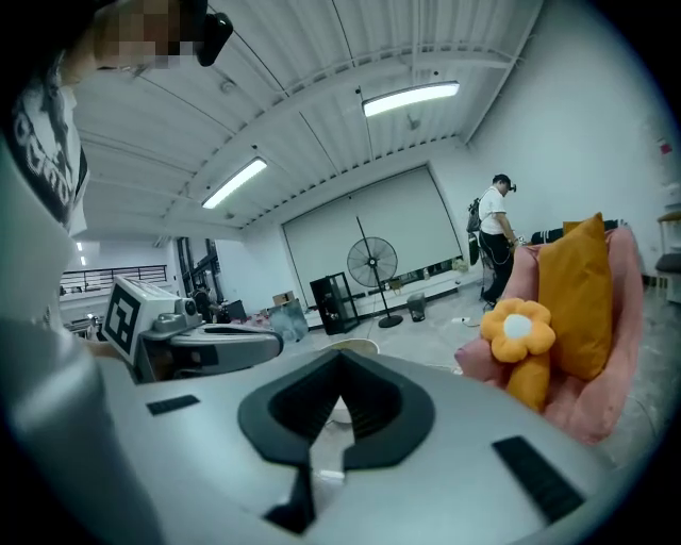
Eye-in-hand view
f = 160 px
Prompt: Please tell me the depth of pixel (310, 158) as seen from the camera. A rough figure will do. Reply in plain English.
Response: Close to 2.2 meters.

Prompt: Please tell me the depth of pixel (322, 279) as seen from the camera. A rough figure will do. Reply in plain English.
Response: Close to 2.7 meters.

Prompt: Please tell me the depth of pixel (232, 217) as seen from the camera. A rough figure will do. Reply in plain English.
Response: Close to 2.4 meters.

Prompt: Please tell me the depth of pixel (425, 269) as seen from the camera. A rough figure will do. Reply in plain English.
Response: Close to 2.8 meters.

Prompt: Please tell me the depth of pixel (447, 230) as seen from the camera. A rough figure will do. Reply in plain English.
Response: Close to 2.7 meters.

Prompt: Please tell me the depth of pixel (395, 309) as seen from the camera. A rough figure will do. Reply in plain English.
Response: Close to 2.8 meters.

